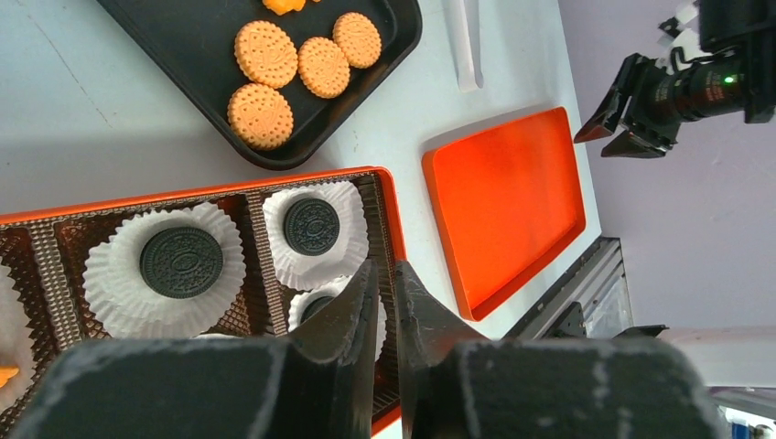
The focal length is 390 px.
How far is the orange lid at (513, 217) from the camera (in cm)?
52.5
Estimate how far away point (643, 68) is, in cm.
47.1
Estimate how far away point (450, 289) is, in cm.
44.1
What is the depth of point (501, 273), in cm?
50.4
